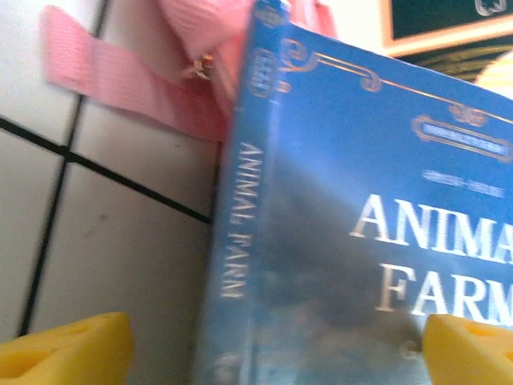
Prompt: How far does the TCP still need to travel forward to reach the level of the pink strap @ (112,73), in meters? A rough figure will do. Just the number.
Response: 0.08

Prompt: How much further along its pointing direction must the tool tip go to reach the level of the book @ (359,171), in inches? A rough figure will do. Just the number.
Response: 1

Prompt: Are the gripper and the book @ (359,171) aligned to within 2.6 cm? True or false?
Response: false

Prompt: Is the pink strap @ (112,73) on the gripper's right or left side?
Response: left

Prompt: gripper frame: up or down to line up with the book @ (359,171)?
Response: up

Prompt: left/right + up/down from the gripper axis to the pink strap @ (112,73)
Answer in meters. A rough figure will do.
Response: left by 0.07 / up by 0.06

